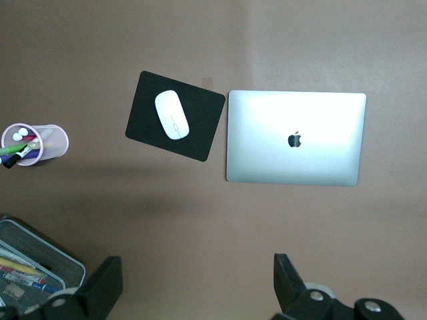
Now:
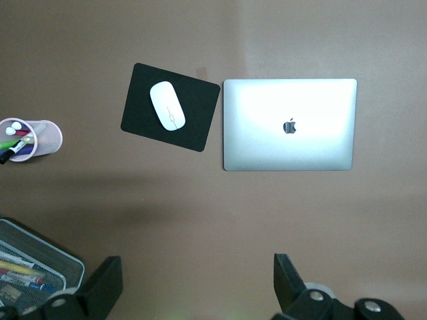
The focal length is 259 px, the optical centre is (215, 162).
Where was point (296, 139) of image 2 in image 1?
[301, 153]
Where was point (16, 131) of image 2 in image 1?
[23, 136]
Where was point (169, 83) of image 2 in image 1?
[174, 91]
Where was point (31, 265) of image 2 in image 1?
[34, 266]
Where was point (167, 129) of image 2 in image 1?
[170, 137]
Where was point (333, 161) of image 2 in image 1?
[338, 177]
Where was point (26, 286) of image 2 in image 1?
[29, 285]
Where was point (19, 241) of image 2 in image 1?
[24, 241]
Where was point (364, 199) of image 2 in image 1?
[369, 216]
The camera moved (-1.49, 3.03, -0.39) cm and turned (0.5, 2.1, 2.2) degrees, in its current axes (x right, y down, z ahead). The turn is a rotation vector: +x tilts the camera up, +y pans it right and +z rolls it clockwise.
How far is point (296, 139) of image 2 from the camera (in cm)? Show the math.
Same point in image 1: (301, 153)
Lens distortion: small
Corrected for the turn = (301, 153) rotated by (-0.5, -2.1, -2.2) degrees = (290, 152)
Disparity in y = 152 - 139 = 13 px
Pixels from centre = 152 - 162 = -10 px
Depth = (focal length · move down - pixels from centre · move ahead) / disparity = (259 · 3.03 - (-10) · (-0.39)) / 13 = (784.77 - 3.9) / 13 = 780.87 / 13 = 60.1 cm
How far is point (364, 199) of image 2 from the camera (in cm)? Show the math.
Same point in image 1: (369, 216)
Lens distortion: small
Corrected for the turn = (369, 216) rotated by (-0.5, -2.1, -2.2) degrees = (359, 212)
Disparity in y = 212 - 199 = 13 px
Pixels from centre = 212 - 162 = 50 px
Depth = (focal length · move down - pixels from centre · move ahead) / disparity = (259 · 3.03 - 50 · (-0.39)) / 13 = (784.77 - (-19.5)) / 13 = 804.27 / 13 = 61.9 cm
